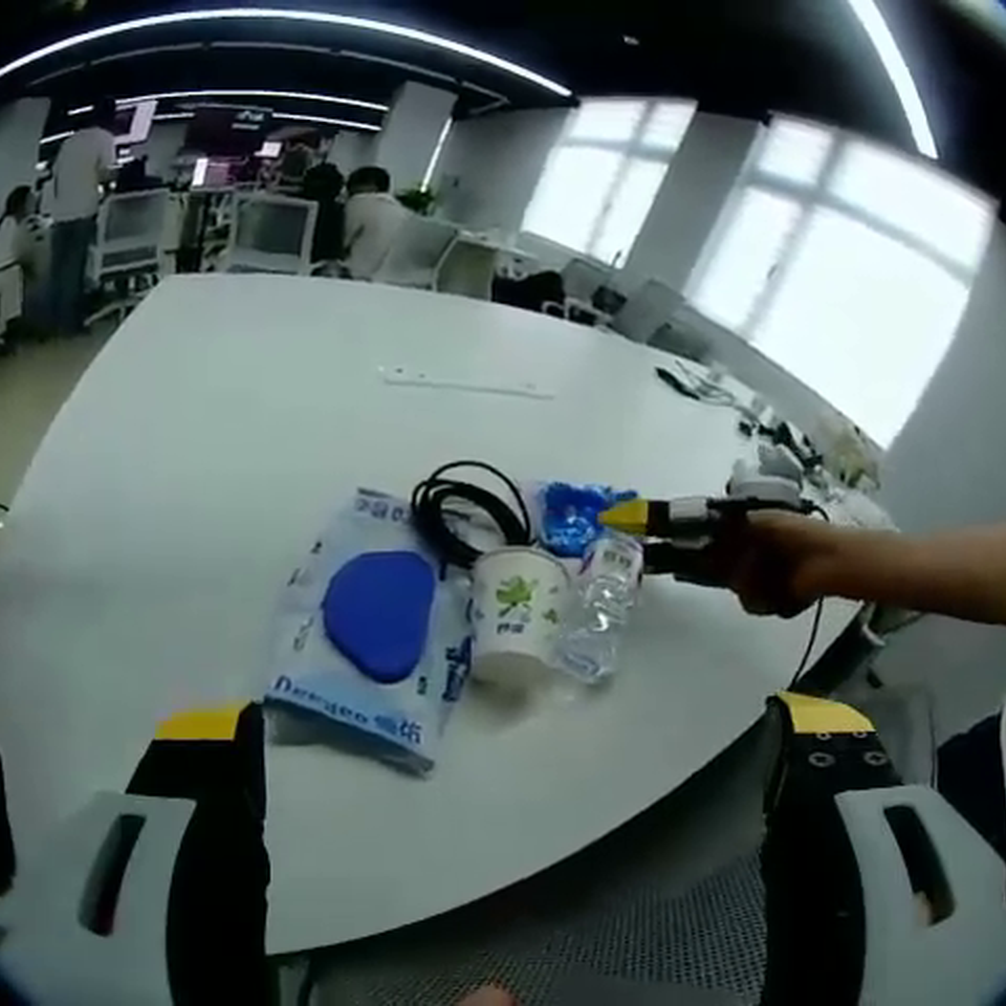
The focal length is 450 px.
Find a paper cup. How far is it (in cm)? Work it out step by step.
Pixel: (520, 585)
Edges: (514, 688), (523, 548)
Size in pixels = sqrt((523 - 514)^2 + (688 - 548)^2) = 140 px
Physical size: about 9.6 cm
Depth = focal length * physical size / size in pixels = 450 * 9.6 / 140 = 30.9 cm
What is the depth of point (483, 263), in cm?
280.5
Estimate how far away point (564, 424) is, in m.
0.664
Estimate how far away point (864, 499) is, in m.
1.168
